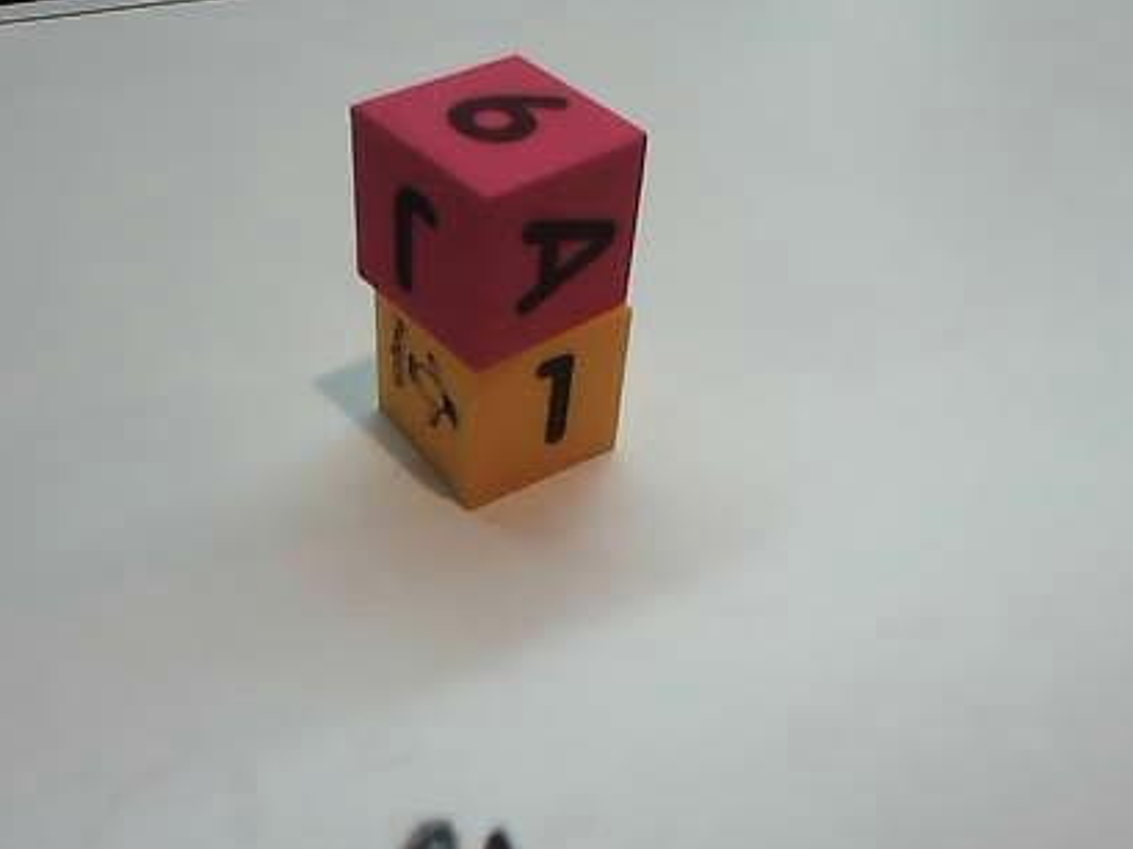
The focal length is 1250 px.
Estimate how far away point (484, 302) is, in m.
0.292
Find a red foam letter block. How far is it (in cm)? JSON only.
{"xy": [496, 178], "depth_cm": 27.8}
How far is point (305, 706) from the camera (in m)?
0.287
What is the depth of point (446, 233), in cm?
28.9
